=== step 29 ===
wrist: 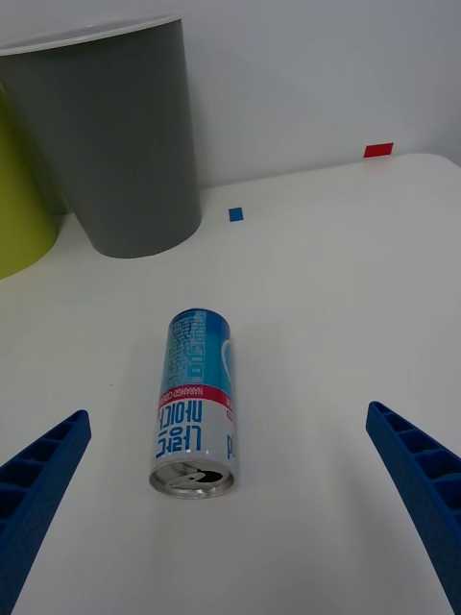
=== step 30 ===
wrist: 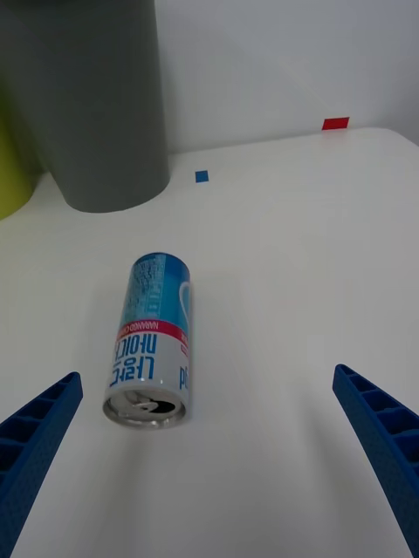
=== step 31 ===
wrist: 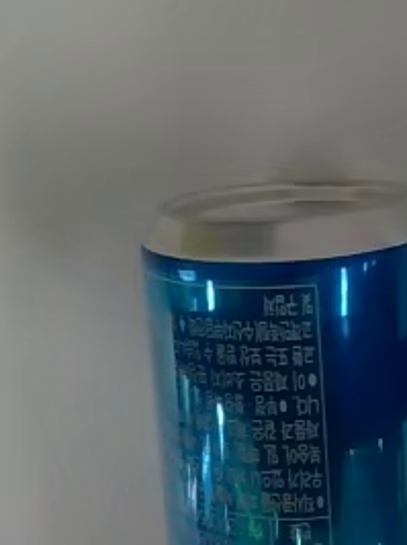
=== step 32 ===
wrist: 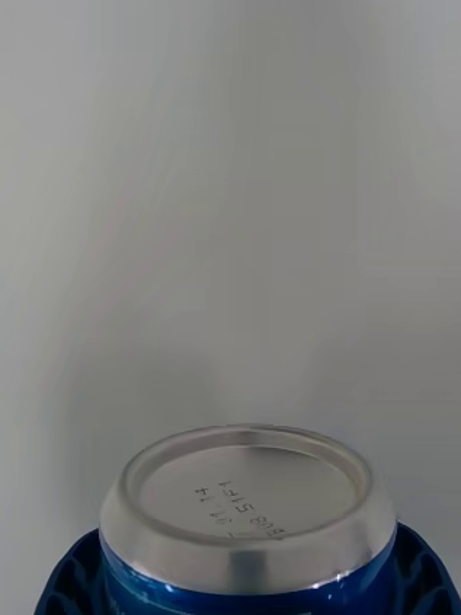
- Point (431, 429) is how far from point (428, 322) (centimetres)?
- 2.7 cm
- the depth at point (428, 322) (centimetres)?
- 14.1 cm
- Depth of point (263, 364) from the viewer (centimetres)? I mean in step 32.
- 14.6 cm
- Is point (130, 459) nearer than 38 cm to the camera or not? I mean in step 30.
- yep
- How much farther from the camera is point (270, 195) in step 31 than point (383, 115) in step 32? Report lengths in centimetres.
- 2.4 cm
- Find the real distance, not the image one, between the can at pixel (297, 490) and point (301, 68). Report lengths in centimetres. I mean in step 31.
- 8.3 cm
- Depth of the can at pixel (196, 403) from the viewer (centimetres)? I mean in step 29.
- 23.9 cm
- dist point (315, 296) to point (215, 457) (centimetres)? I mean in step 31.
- 3.1 cm
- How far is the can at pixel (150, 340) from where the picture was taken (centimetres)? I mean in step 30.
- 22.3 cm
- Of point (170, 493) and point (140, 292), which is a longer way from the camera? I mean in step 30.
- point (140, 292)
